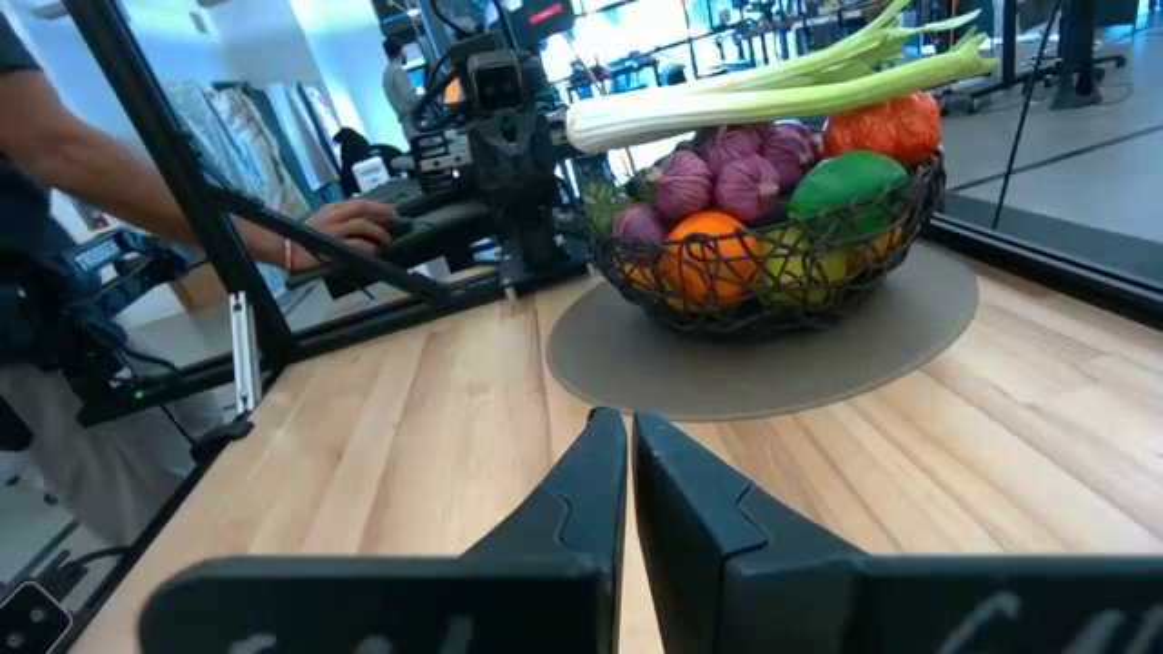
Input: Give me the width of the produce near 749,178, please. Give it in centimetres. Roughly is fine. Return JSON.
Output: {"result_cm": 5}
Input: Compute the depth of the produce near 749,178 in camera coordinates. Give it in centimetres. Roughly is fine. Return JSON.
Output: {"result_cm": 43}
